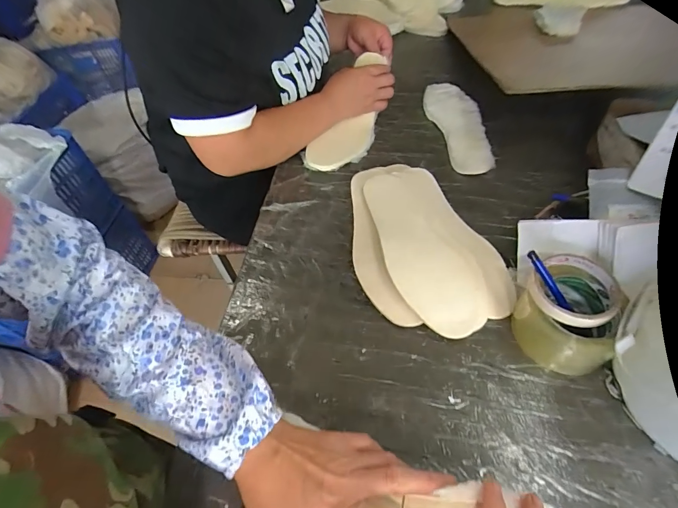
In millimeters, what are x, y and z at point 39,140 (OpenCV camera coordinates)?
(-856, -324, 1043)

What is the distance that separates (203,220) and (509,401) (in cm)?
63.9

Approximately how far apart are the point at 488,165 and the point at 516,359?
337 millimetres

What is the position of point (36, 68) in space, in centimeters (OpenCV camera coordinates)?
(-113.5, -69.7, 136.8)

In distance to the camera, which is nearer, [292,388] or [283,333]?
[292,388]

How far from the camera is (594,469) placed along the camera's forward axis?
0.350 metres

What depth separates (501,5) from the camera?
1.033 meters

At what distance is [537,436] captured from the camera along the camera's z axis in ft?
1.214

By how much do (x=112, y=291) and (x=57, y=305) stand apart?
0.036 metres

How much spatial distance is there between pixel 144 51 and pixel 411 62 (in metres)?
0.575

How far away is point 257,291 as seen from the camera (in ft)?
1.633

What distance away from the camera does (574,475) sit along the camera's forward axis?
34.8cm

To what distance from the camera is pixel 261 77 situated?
0.551 metres

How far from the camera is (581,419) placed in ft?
1.238

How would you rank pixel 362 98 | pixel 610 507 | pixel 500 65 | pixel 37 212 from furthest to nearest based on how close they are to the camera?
pixel 500 65
pixel 362 98
pixel 610 507
pixel 37 212

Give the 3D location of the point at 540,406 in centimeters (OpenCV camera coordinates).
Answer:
(21.3, 16.1, 38.6)

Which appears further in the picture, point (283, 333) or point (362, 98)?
point (362, 98)

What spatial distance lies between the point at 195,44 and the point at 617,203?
550 mm

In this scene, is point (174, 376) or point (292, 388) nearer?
point (174, 376)

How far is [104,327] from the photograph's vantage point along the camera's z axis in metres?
0.268

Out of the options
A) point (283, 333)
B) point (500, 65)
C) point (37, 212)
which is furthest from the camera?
point (500, 65)

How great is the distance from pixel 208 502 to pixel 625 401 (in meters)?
0.432

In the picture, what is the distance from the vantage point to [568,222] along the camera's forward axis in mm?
437
